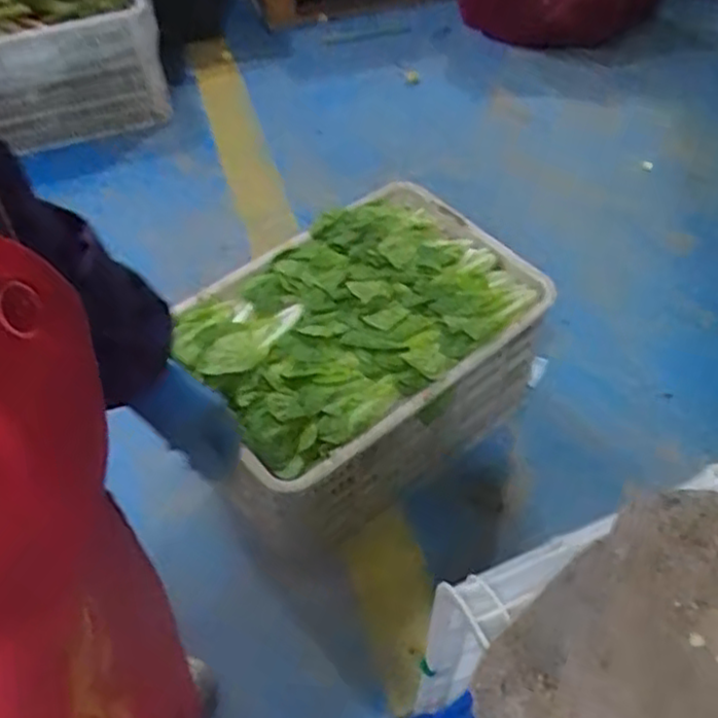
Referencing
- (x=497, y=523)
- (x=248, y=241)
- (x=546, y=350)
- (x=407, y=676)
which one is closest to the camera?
(x=407, y=676)

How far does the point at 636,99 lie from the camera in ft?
5.833

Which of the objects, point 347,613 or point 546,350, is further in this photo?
point 546,350

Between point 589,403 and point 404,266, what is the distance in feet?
1.714

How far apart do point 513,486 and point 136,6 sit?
1324mm

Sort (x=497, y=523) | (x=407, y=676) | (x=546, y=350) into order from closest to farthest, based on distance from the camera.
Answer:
1. (x=407, y=676)
2. (x=497, y=523)
3. (x=546, y=350)

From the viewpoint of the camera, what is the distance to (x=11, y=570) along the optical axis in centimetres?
22.4

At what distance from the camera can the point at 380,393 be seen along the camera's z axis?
1.108 metres

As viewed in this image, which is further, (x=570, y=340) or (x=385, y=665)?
(x=570, y=340)

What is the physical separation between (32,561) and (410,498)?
1.180 meters

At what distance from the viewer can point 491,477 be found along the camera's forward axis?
4.397 feet

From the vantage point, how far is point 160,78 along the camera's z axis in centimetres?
174.7

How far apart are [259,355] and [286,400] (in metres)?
0.101

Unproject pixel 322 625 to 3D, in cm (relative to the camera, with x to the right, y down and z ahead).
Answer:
(-6.1, 44.4, 121.8)

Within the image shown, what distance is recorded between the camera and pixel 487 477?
1.342 m

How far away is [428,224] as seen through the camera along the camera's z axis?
1308 mm

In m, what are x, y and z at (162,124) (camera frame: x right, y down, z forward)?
(-0.473, -0.562, 1.760)

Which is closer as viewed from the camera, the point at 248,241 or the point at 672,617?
the point at 672,617

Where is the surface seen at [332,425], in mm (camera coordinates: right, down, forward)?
(-38, 97, 1069)

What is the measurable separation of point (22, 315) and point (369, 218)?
106.2 cm

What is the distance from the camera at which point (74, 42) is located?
1.698 m

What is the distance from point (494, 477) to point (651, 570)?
0.686 metres

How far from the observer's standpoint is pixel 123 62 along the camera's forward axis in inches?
67.13
